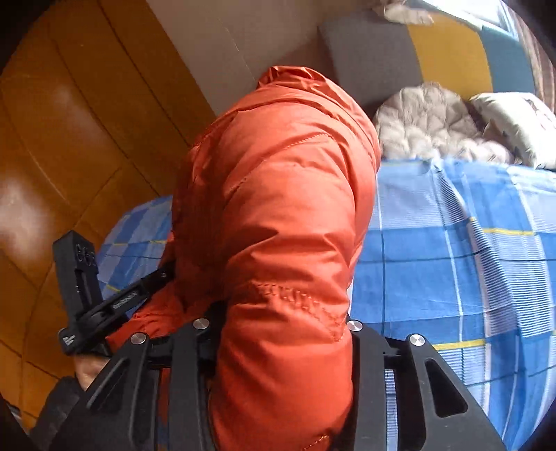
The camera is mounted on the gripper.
depth at point (123, 78): 27.4 inches.
the bed seen at (452, 260) depth from viewpoint: 8.7 inches.
measured depth of point (308, 303): 2.5 inches.
point (394, 258) distance to camera: 10.4 inches.
